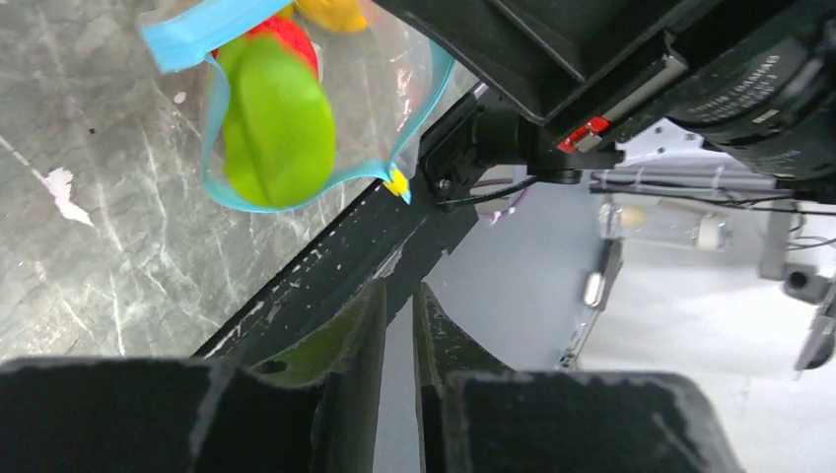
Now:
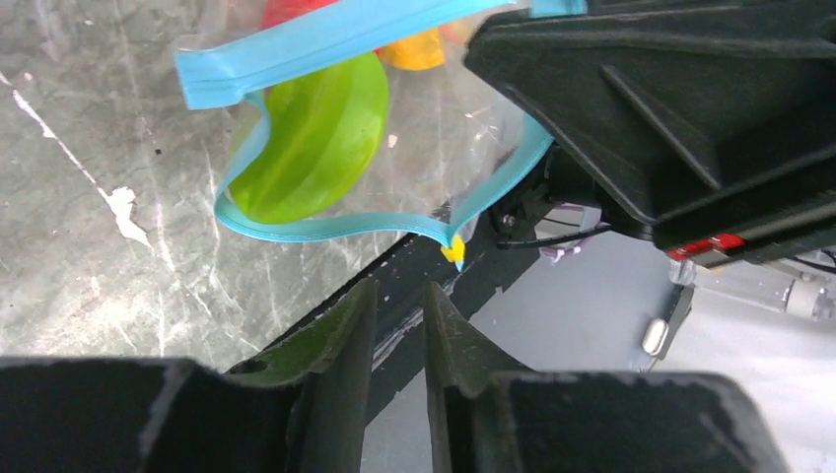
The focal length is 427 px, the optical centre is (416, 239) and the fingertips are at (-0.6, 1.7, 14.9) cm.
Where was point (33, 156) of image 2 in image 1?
out of view
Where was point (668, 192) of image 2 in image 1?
[551, 96]
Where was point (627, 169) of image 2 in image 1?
[518, 82]
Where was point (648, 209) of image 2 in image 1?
[537, 110]
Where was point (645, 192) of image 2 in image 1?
[534, 99]
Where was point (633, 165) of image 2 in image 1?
[521, 77]
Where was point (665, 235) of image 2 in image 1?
[554, 129]
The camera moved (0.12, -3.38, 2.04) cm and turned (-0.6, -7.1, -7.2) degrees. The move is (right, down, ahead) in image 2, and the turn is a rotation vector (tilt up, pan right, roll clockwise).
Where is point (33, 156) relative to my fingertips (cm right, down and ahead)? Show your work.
Match in image 1: out of view, so can't triangulate
Depth by eye ≈ 19.7 cm
Right of the camera ≈ -18.0 cm
Down from the camera ≈ -3.9 cm
Offset = (right, down, depth) - fingertips = (-18.0, -3.9, 19.7) - (-0.6, 1.7, 14.9) = (-17.4, -5.6, 4.8) cm
Between the fingers? no
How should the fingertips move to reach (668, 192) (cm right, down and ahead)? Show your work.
Match in image 1: (551, 96)
Lens distortion: small
Without the rotation = (551, 96) rotated by (0.6, 7.1, 7.2) degrees = (631, 106)
Shift in y = 106 - 192 = -86 px
Pixels from centre = 106 - 239 = -133 px
Depth = (focal length × move down - pixels from centre × move ahead) / shift = (427 × (-3.38) - (-133) × 2.04) / (-86) = (-1443.26 - (-271.32)) / (-86) = -1171.94 / (-86) = 13.6 cm
Right of the camera = (x - centre x) × depth / focal length = (668 - 416) × 13.6 / 427 = 8.0 cm
Down from the camera = (y - centre y) × depth / focal length = (192 - 239) × 13.6 / 427 = -1.5 cm
Offset = (right, down, depth) - fingertips = (8.0, -1.5, 13.6) - (-0.6, 1.7, 14.9) = (8.6, -3.2, -1.3) cm
Between the fingers? no
